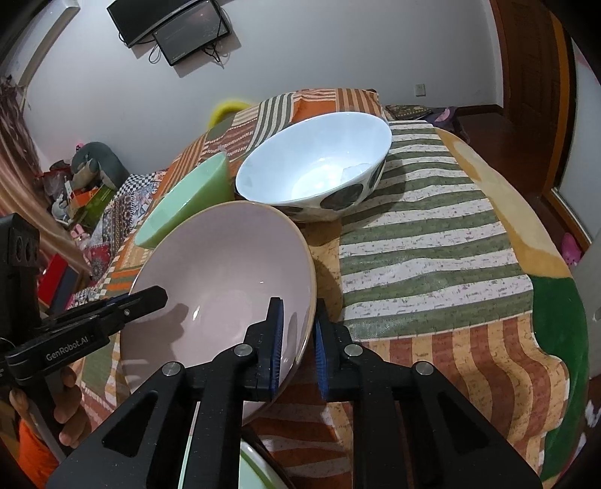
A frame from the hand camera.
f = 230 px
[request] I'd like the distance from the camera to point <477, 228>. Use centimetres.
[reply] Approximately 12.8 centimetres.
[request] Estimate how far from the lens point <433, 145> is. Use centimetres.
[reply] Approximately 20.1 centimetres.
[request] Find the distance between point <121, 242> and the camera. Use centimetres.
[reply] Approximately 76.8 centimetres.
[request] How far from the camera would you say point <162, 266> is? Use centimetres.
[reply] Approximately 17.7 centimetres.
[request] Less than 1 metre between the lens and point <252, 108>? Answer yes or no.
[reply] Yes.
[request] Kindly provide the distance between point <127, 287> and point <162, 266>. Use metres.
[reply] Approximately 0.187 metres.
